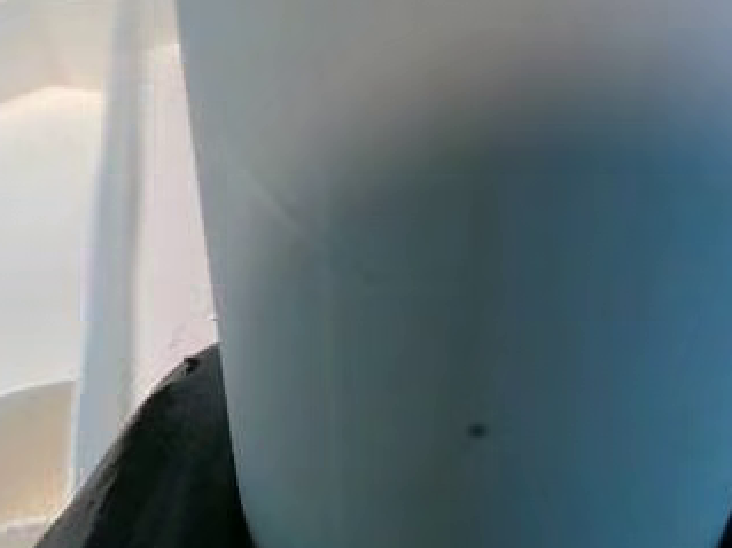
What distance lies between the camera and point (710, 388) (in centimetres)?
5.3

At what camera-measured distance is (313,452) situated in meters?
0.055

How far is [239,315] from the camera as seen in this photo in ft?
0.185

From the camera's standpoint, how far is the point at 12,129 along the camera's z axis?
27.8 cm

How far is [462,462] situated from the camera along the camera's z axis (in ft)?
0.171

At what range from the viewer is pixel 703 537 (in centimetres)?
6.0

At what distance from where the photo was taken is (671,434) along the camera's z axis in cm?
5.3

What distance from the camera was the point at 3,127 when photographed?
11.01 inches

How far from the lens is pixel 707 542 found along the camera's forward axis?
0.060 meters
